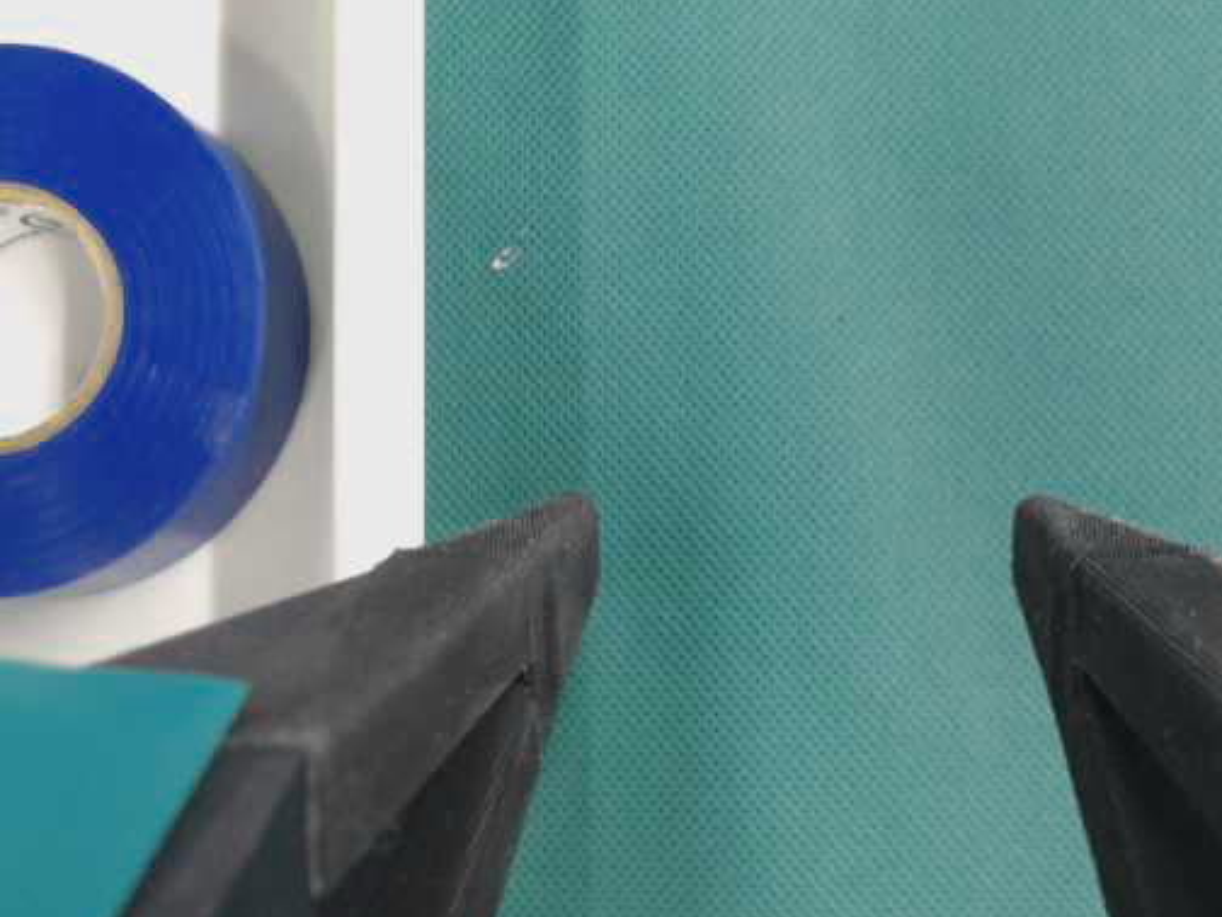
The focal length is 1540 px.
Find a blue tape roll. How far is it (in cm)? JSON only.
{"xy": [170, 442], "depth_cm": 20.4}
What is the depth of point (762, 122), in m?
0.225
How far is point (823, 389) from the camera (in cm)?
22.0
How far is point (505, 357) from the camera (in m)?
0.223
